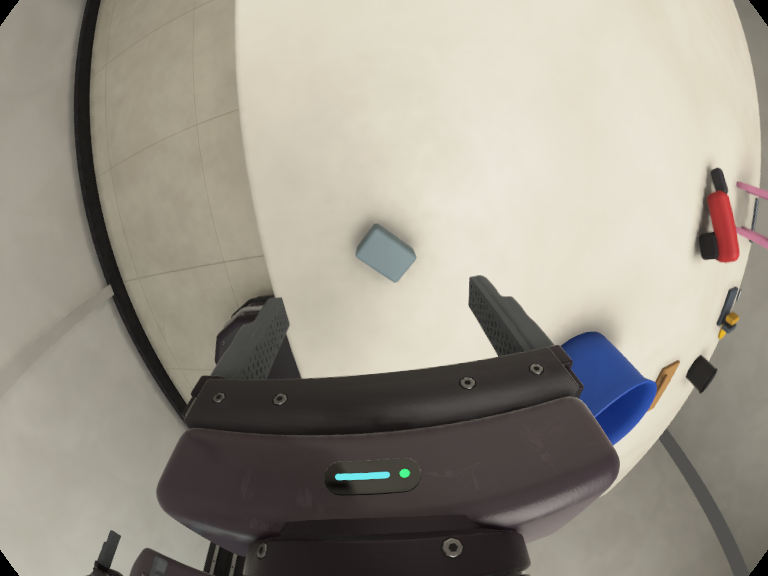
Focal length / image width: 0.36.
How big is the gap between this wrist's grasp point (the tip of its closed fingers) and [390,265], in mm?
104

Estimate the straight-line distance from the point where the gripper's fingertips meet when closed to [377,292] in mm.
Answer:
142

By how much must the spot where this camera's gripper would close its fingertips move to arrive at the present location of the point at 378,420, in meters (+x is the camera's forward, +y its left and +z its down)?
(-0.103, -0.003, 0.023)

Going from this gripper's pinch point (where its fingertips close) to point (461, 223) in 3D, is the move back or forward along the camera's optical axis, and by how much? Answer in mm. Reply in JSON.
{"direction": "forward", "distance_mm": 111}

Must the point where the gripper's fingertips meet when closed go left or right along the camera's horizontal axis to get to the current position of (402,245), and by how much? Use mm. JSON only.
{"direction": "right", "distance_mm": 22}

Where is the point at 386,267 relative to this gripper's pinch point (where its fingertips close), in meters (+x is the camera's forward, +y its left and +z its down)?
(0.100, -0.007, -0.027)

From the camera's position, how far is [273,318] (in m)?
0.141

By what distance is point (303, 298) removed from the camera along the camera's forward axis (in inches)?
12.02

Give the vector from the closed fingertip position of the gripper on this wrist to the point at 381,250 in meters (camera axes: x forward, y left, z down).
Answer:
(0.092, -0.002, -0.042)

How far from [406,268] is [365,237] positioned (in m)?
0.049

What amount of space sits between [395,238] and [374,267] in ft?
0.112

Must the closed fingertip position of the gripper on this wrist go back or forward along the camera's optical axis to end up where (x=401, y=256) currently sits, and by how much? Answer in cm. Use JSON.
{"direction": "forward", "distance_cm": 9.5}

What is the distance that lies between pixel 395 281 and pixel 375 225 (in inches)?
2.25

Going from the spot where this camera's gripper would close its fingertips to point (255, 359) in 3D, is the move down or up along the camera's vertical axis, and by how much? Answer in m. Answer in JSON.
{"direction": "down", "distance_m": 0.024}

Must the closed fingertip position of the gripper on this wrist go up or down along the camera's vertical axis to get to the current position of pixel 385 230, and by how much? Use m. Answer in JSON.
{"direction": "up", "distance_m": 0.063}

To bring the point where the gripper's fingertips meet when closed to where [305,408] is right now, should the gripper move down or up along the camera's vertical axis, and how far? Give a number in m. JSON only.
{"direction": "down", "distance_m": 0.023}

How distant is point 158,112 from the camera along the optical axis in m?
0.750

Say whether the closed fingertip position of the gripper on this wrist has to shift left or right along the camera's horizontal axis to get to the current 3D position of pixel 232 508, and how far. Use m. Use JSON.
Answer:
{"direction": "left", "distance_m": 0.026}

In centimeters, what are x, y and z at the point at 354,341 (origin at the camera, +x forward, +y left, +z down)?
(33.3, 3.6, 6.5)

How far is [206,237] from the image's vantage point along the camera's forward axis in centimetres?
101.3
